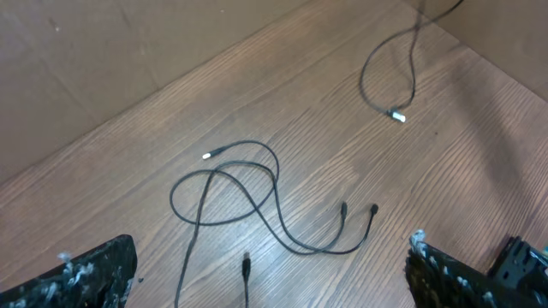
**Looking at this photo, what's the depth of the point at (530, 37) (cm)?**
67.6 centimeters

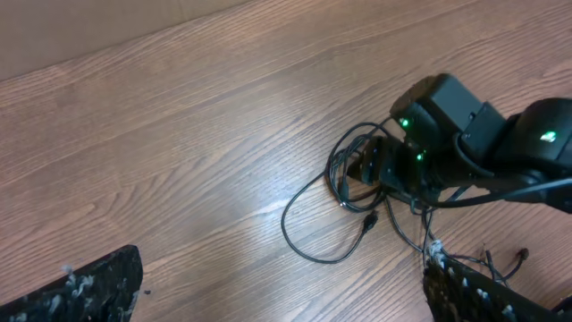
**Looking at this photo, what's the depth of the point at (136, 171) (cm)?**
47.3 centimeters

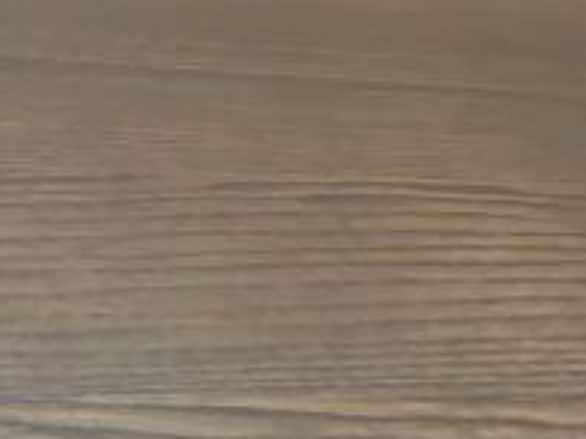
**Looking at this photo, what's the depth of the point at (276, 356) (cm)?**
34.4 centimeters

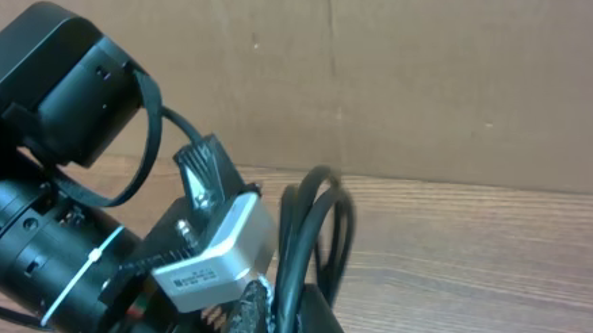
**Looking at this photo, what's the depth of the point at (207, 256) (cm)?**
16.2 centimeters

